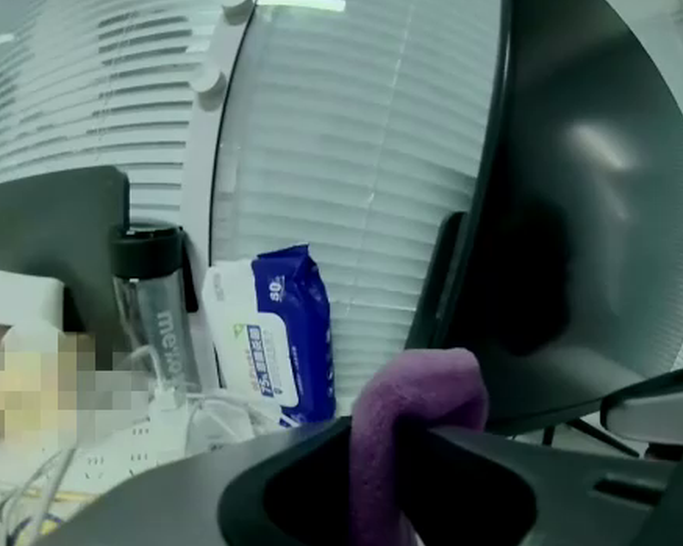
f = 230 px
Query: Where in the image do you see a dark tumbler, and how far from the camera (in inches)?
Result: (157, 301), 7.1 inches
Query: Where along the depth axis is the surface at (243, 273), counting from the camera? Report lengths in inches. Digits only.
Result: 7.8
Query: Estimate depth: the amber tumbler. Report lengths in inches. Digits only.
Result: not found
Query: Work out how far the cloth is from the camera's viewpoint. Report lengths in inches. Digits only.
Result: 2.8
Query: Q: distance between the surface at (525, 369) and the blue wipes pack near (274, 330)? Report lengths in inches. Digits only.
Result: 7.5
